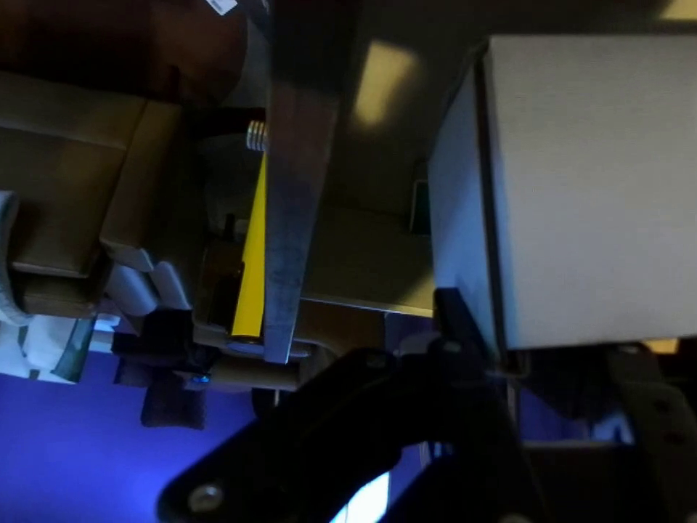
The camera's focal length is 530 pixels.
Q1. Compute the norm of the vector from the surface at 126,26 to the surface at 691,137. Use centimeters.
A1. About 177.6 cm

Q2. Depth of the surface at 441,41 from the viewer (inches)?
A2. About 9.6 in

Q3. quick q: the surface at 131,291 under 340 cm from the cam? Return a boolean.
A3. True

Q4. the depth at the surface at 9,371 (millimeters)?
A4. About 2032 mm

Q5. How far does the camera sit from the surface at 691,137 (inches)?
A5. About 5.0 in

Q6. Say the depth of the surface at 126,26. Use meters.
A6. About 1.609 m

